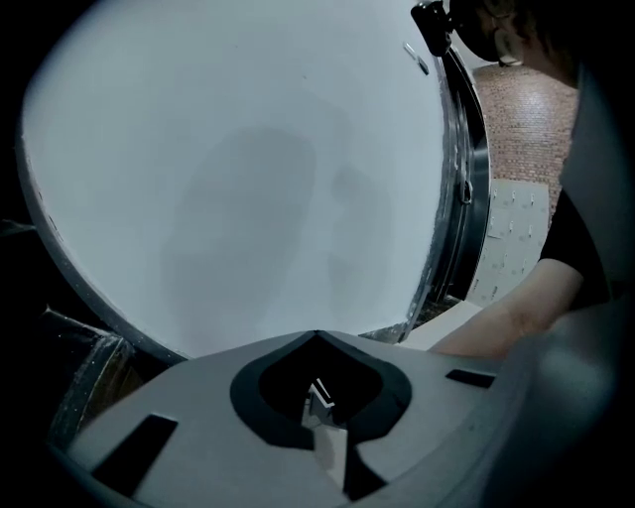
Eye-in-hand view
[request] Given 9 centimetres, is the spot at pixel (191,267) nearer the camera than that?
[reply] nope
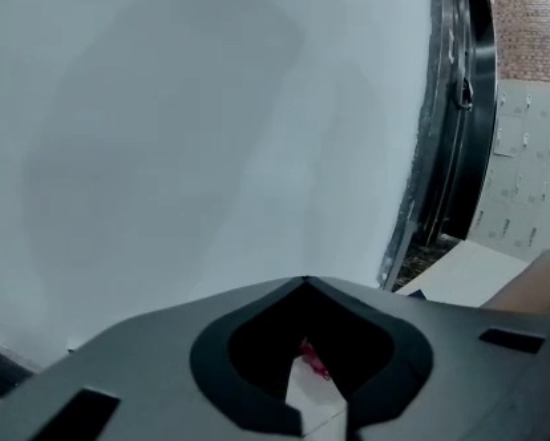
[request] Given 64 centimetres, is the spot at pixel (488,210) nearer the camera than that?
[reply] nope
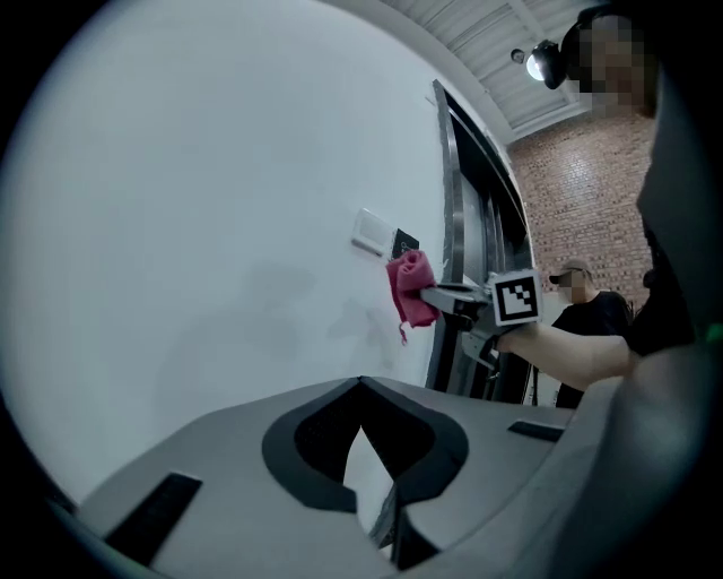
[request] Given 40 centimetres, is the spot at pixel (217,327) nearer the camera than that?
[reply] yep
